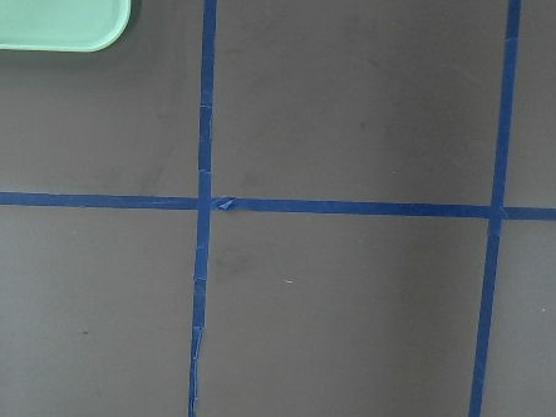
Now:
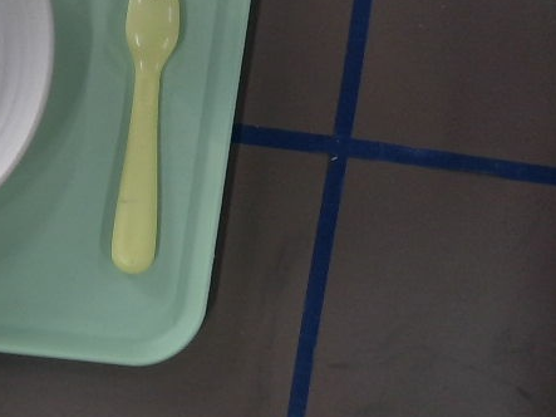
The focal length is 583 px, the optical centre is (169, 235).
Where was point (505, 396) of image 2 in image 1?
[359, 66]
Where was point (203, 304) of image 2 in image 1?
[129, 0]
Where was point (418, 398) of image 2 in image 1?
[294, 72]
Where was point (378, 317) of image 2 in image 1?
[258, 13]
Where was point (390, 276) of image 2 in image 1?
out of view
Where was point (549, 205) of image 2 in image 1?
out of view
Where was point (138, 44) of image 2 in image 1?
out of view
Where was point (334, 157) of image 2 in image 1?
out of view
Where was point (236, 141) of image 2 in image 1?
out of view
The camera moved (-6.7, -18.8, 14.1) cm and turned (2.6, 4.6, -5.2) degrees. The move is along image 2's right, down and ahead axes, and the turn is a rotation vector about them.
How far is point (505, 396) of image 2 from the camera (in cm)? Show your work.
Match in image 1: (359, 66)
Lens distortion: small
Corrected for the turn = (359, 66) rotated by (-2.6, -4.6, 5.2) degrees = (319, 113)
Disparity in y = 113 − 396 = -283 px
Pixels from centre = 113 − 235 = -122 px
Depth = (focal length × move down − pixels from centre × move ahead) ÷ disparity = (583 × (-18.8) − (-122) × 14.1) ÷ (-283) = (-10960.4 − (-1720.2)) ÷ (-283) = -9240.2 ÷ (-283) = 32.7 cm
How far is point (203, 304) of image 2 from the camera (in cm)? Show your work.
Match in image 1: (129, 0)
Lens distortion: small
Corrected for the turn = (129, 0) rotated by (-2.6, -4.6, 5.2) degrees = (103, 24)
Disparity in y = 24 − 304 = -280 px
Pixels from centre = 24 − 235 = -211 px
Depth = (focal length × move down − pixels from centre × move ahead) ÷ disparity = (583 × (-18.8) − (-211) × 14.1) ÷ (-280) = (-10960.4 − (-2975.1)) ÷ (-280) = -7985.3 ÷ (-280) = 28.5 cm
